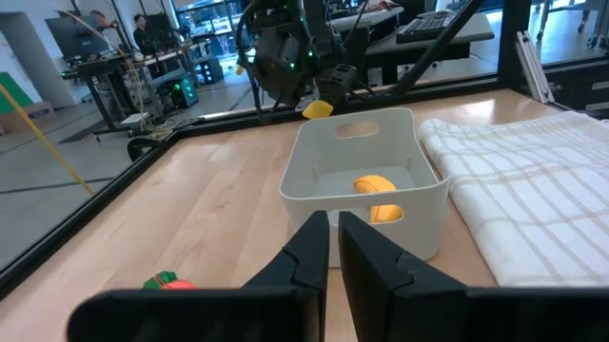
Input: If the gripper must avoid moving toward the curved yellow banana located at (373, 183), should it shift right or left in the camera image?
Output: Left
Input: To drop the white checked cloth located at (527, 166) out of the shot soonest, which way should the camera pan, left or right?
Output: Left
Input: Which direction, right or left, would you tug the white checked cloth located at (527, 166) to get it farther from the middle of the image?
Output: Right
